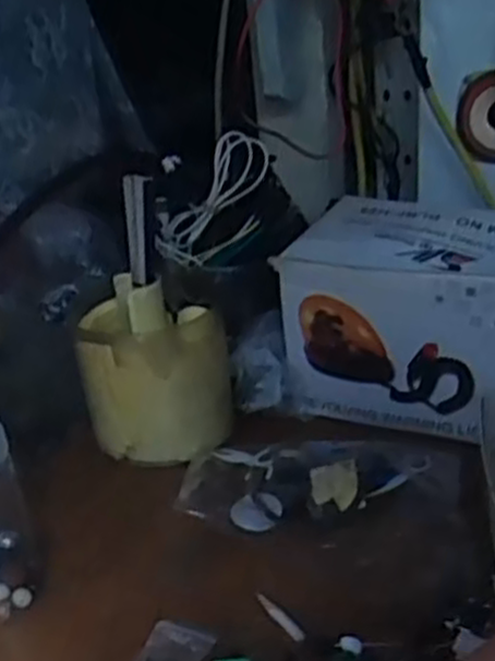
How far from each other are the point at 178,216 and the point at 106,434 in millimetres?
200

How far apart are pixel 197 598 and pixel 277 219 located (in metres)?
0.34

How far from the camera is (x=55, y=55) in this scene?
0.86 m

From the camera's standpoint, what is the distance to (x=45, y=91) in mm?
851

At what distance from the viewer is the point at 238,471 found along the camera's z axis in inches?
24.89

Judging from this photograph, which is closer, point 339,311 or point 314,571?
point 314,571

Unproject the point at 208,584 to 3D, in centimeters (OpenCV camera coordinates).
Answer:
(-2.6, 16.9, 53.2)

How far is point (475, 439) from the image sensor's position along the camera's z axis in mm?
651

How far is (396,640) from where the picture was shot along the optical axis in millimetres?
477

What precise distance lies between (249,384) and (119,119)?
0.36 metres

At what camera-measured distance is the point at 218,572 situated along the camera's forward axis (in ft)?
1.77

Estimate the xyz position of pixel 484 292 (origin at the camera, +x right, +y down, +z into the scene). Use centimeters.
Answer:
(17.0, -2.5, 59.5)

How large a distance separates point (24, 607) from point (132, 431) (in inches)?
7.11

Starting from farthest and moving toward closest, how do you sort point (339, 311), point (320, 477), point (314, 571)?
point (339, 311) > point (320, 477) > point (314, 571)

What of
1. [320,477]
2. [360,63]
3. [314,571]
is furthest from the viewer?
[360,63]

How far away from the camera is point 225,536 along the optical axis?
56.5cm

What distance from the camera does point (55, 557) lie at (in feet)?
1.86

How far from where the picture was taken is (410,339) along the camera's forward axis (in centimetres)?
63.6

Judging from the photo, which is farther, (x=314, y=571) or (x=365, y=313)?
(x=365, y=313)

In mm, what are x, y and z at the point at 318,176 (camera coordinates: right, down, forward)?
(70, -144, 830)

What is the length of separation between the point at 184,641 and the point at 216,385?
0.24 meters

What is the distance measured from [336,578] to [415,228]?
30.8 centimetres
